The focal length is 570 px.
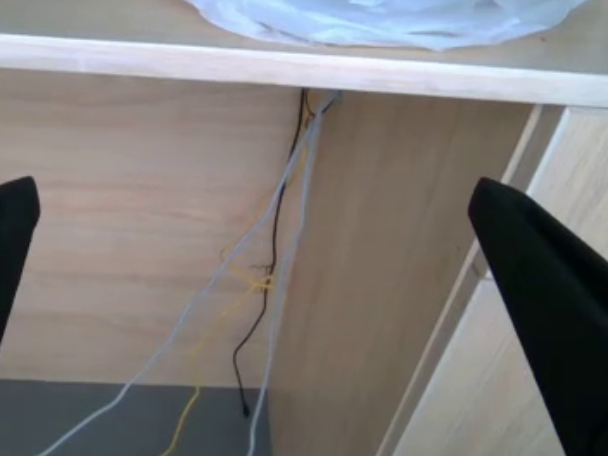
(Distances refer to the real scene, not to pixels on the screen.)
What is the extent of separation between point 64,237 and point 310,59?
30.11 inches

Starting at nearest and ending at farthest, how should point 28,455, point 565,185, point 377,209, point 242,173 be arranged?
point 565,185 < point 377,209 < point 242,173 < point 28,455

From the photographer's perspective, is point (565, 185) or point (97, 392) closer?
point (565, 185)

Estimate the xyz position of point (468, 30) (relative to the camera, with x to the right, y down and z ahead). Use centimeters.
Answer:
(8.5, -10.5, 31.5)

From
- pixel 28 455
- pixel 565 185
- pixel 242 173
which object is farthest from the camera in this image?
pixel 28 455

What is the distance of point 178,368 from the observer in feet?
3.775

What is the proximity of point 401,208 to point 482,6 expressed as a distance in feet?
0.909

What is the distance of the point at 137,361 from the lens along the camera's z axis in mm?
1144

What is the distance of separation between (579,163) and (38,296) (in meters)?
0.933

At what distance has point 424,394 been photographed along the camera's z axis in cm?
50.4

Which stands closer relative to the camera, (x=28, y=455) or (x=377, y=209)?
(x=377, y=209)

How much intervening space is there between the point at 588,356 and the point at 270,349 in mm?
1062

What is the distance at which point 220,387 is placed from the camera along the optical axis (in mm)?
1189

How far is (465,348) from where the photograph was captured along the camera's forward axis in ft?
1.544

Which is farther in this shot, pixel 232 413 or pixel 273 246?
pixel 232 413

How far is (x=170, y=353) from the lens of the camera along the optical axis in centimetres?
111.8

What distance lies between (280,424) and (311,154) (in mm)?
533

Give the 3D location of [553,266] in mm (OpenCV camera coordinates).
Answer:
(43, 7, 109)

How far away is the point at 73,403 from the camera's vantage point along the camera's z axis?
110.2 cm

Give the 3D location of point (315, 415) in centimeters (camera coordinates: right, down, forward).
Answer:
(1.0, 27.2, 83.2)

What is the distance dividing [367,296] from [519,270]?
20.49 inches

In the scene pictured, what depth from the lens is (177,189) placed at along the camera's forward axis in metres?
0.893

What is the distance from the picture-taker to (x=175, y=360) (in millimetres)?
1130
